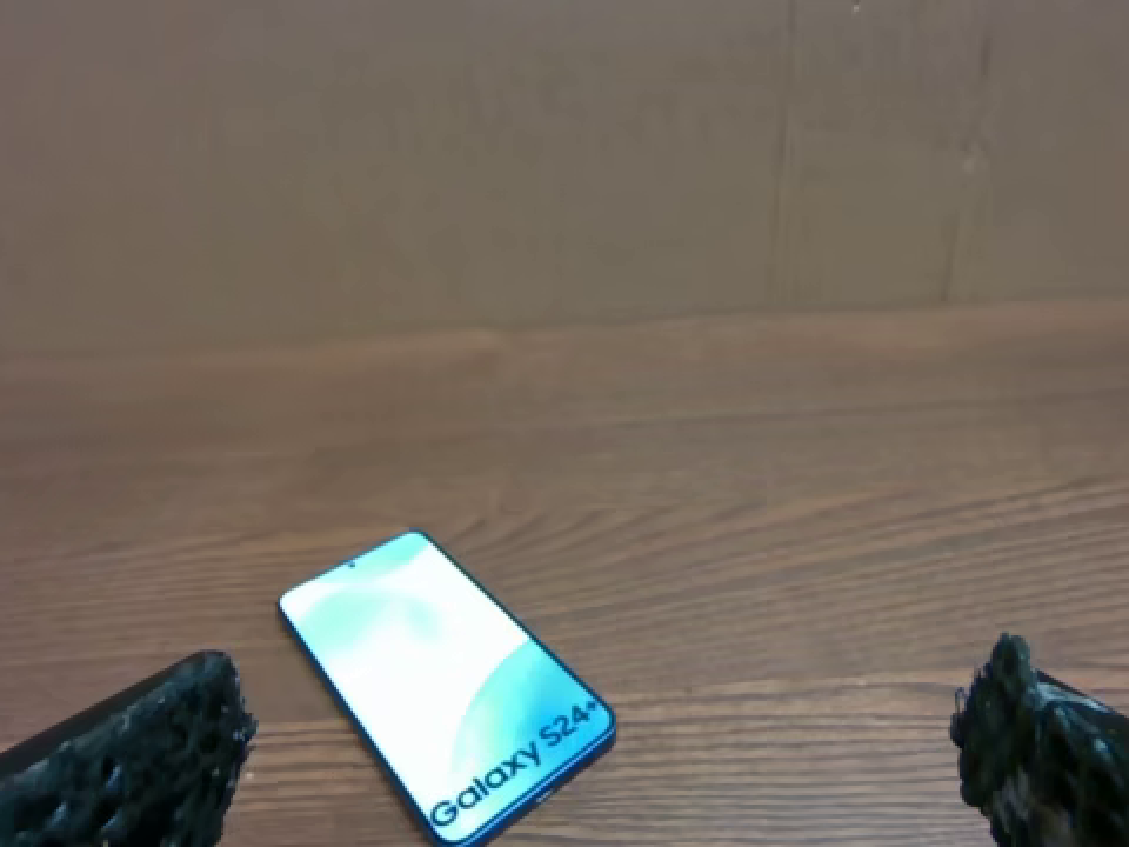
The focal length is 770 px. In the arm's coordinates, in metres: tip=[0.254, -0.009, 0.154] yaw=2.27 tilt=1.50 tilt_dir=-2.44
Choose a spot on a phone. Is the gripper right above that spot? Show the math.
Phone: at (483, 721)
Spot straight below the gripper: below the picture
Error right in the picture ≈ -0.053 m
Error up in the picture ≈ 0.124 m
Picture right, in the arm's axes = (cos(yaw), sin(yaw)) = (cos(2.27), sin(2.27)) = (-0.644, 0.765)
Picture up, in the arm's axes = (-sin(yaw), cos(yaw)) = (-0.765, -0.644)
Move = error right · picture right + error up · picture up = -0.053 · (-0.644, 0.765) + 0.124 · (-0.765, -0.644) = (-0.061, -0.120) m
New position = tip + move = (0.254, -0.009) + (-0.061, -0.120) = (0.193, -0.129) m
Distance to move = √((-0.061)² + (-0.120)²) = 0.135 m
Lined up (within 0.02 m)? 0.135 ≥ 0.02, so no
